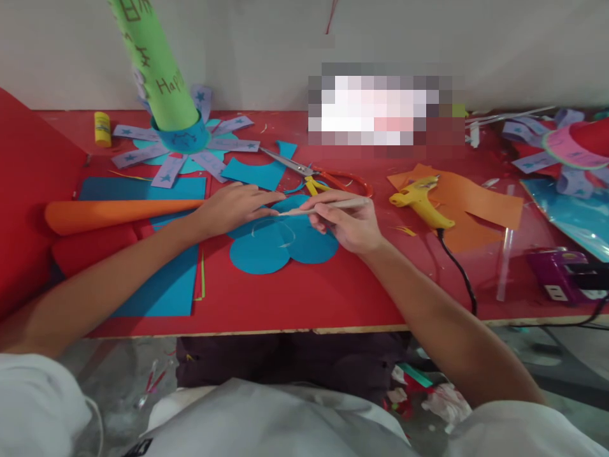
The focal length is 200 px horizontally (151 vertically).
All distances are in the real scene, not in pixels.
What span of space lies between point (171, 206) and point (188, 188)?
0.205 feet

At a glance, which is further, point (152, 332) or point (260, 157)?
point (260, 157)

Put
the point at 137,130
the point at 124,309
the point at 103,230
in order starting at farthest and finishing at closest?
the point at 137,130, the point at 103,230, the point at 124,309

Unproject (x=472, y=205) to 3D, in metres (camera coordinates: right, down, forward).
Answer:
(0.292, -0.053, 0.445)

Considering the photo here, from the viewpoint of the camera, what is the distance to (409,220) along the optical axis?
1.336 feet

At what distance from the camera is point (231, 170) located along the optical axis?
13.84 inches

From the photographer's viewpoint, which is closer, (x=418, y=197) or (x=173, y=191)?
(x=173, y=191)

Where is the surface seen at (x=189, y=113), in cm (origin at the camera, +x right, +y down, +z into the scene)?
(-17.9, -24.2, 28.9)

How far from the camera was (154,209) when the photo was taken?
27.3 cm

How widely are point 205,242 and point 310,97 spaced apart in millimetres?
451

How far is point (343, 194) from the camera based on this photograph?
26.8cm

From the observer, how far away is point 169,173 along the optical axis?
0.32 metres

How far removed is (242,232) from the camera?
0.32m

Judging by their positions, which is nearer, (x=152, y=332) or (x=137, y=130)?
(x=152, y=332)

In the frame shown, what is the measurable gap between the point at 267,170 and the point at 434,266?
351 millimetres

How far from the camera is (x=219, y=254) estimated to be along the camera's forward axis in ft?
0.96

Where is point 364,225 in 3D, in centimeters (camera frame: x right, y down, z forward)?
(6.9, -0.4, 26.6)

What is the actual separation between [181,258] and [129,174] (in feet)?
0.76

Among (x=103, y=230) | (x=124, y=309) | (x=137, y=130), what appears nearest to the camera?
(x=124, y=309)

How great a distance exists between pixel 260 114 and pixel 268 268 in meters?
0.43

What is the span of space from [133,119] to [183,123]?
20.3 centimetres

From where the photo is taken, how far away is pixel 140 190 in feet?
0.98

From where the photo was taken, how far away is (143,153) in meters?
0.33
